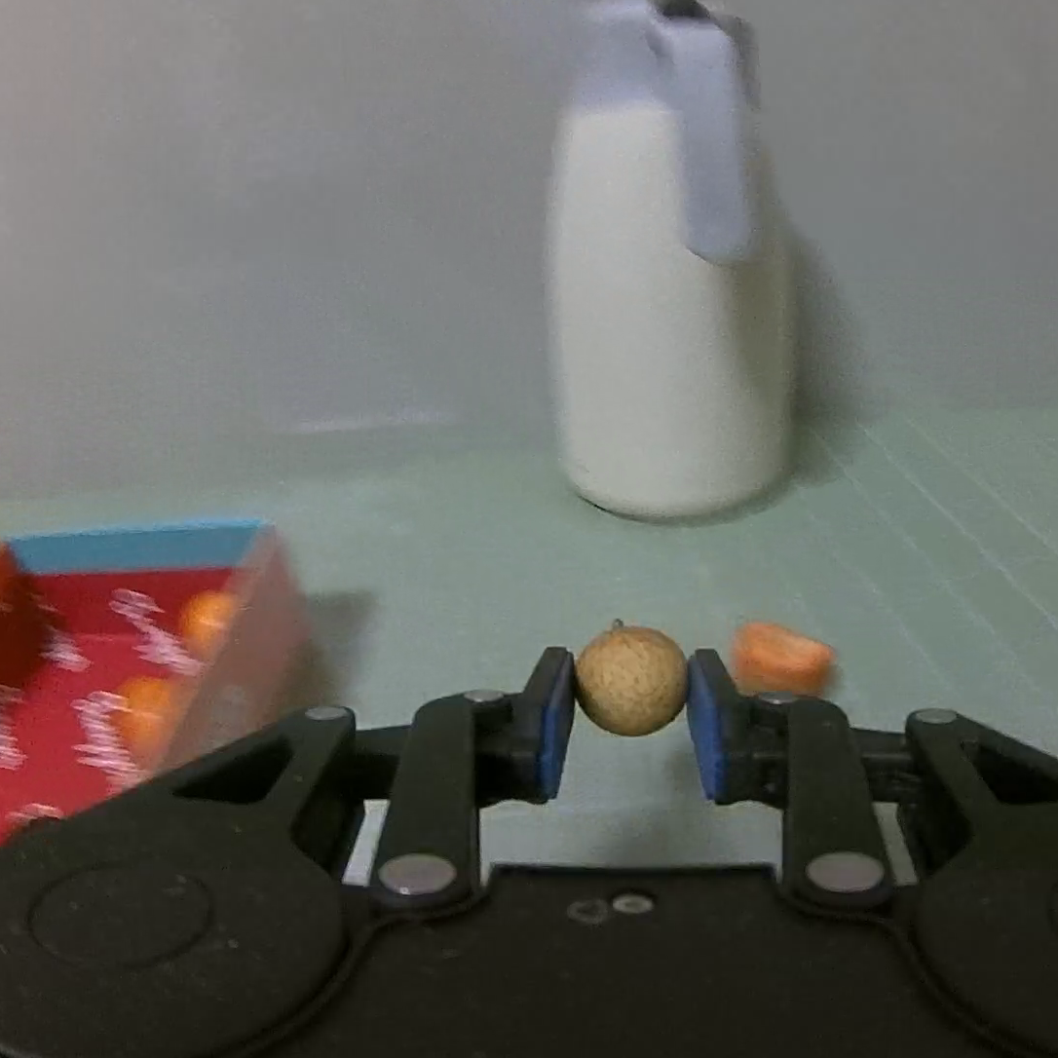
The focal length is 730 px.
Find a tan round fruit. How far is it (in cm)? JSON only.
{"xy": [632, 679], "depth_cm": 13.6}
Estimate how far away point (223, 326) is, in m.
0.46
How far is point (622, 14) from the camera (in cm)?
28.6
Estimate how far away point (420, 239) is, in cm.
45.4
